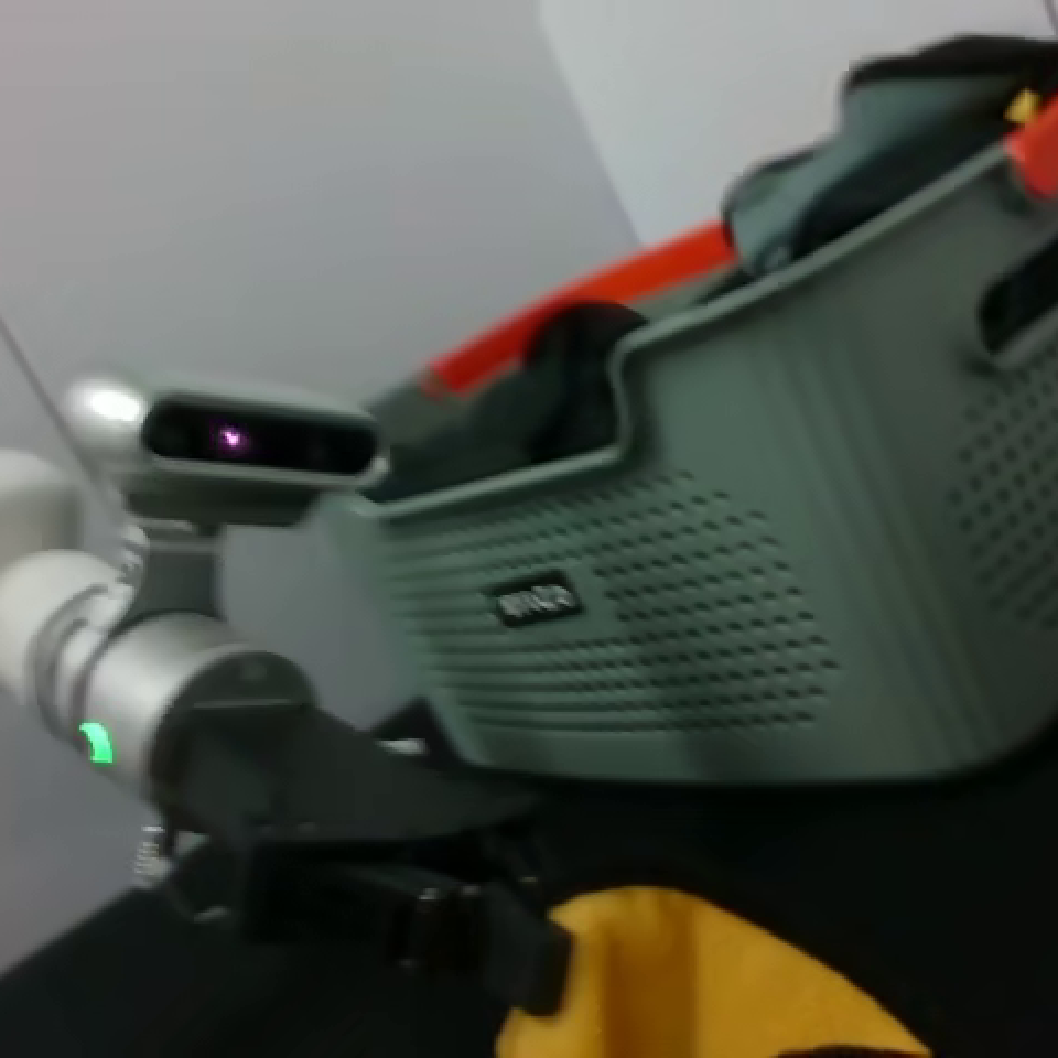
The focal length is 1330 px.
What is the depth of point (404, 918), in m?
0.325
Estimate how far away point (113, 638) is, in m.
0.416
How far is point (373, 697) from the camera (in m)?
0.856
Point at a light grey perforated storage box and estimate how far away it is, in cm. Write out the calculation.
Location: (867, 534)
Edge pixels: (705, 307), (943, 772)
Span in the image = √((943 - 705)² + (772 - 307)²) = 522 px
Real span ≈ 18.6 cm
Depth = focal length · real span / span in the image = 1330 · 18.6 / 522 = 47.4 cm
